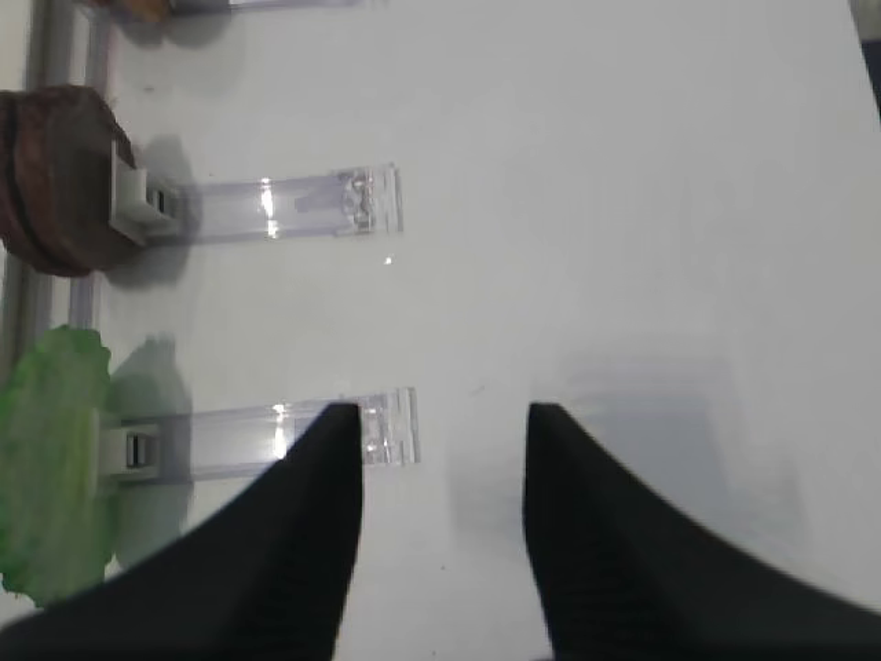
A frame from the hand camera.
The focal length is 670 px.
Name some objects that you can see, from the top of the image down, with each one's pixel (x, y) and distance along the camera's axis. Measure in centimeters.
brown toy patty: [57, 145]; 28.8 cm
clear plastic strip: [353, 201]; 37.2 cm
clear plastic strip: [81, 306]; 36.1 cm
clear plastic strip: [237, 442]; 34.2 cm
green toy lettuce: [58, 530]; 27.2 cm

